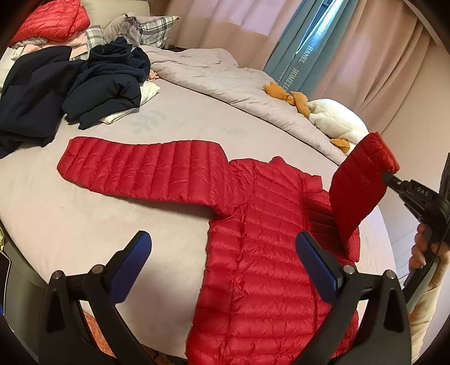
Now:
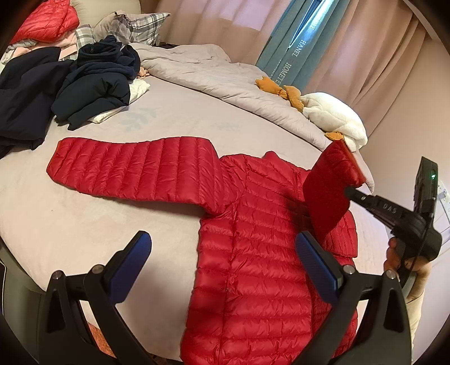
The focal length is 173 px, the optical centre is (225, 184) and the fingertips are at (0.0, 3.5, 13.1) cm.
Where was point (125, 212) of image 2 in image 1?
[136, 211]
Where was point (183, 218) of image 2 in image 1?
[192, 219]
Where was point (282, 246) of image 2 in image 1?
[287, 248]
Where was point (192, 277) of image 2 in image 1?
[200, 276]
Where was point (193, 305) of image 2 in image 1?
[201, 303]
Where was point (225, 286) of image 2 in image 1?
[232, 285]
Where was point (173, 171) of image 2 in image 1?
[185, 173]
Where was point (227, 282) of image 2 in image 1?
[234, 281]
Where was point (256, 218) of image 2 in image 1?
[263, 221]
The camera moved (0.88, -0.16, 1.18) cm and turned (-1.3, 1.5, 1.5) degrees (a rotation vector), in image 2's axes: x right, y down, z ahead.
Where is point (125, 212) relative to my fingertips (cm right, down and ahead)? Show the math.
Same point in image 1: (136, 211)
Lens distortion: too large to triangulate
Depth ≈ 25.8 cm
Right of the camera ≈ -17.1 cm
Down from the camera ≈ 4.7 cm
Offset = (right, down, depth) - fingertips = (-17.1, 4.7, 25.8) - (0.0, 3.5, 13.1) = (-17.1, 1.2, 12.7) cm
Between the fingers? no
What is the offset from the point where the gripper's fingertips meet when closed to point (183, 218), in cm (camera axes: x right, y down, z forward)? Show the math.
Same point in image 1: (192, 219)
Lens distortion: small
With the camera's turn undone = (192, 219) rotated by (1.3, -1.5, -1.5) degrees = (188, 216)
Shift in x = 188 - 183 = 5 px, too small to triangulate
Depth ≈ 29.4 cm
Right of the camera ≈ -7.4 cm
Down from the camera ≈ 6.0 cm
Offset = (right, down, depth) - fingertips = (-7.4, 6.0, 29.4) - (0.0, 3.5, 13.1) = (-7.4, 2.5, 16.3) cm
Between the fingers? no
